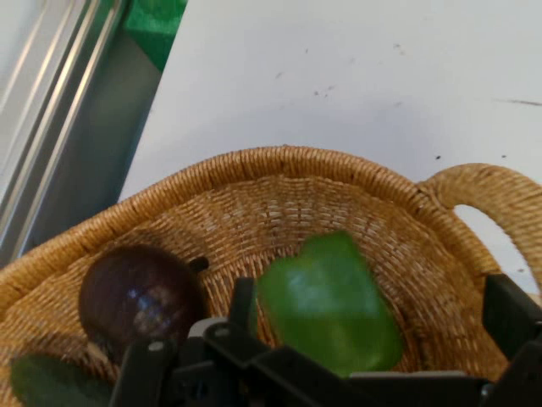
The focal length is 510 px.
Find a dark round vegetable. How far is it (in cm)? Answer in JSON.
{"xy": [140, 298], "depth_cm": 28.8}
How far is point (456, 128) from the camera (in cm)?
37.5
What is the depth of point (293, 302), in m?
0.279
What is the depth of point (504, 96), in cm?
37.4
